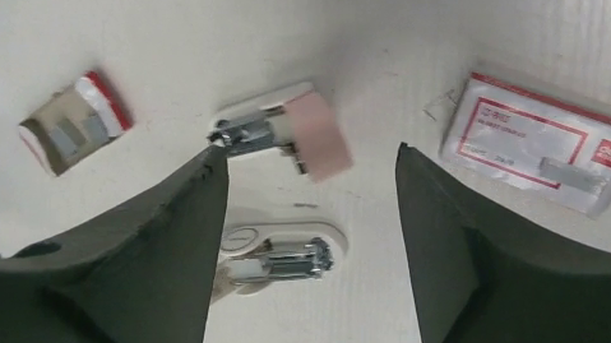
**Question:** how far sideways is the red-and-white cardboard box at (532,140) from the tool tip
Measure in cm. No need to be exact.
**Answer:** right 9 centimeters

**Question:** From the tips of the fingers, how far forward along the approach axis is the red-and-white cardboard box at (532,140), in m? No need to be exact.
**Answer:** 0.03 meters

